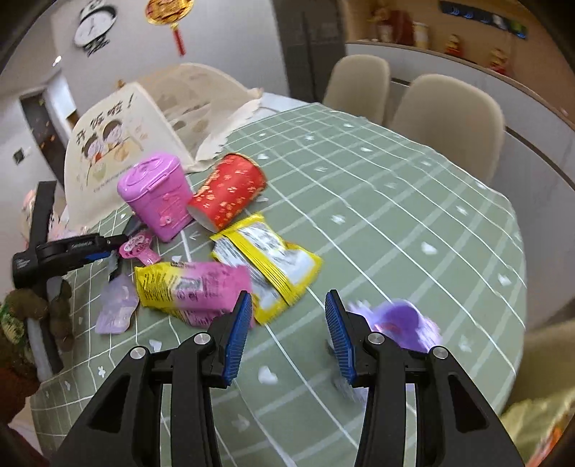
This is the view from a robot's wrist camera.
- Estimate depth: the purple wrapper at x=402, y=323. Answer in centimetres.
- Around 13.6 centimeters.
- What's the camera depth reading for point x=387, y=169, in centimetres?
- Around 27.8 centimeters.
- From the camera's point of view, is point x=333, y=398 or point x=309, y=331 farther away?
- Point x=309, y=331.
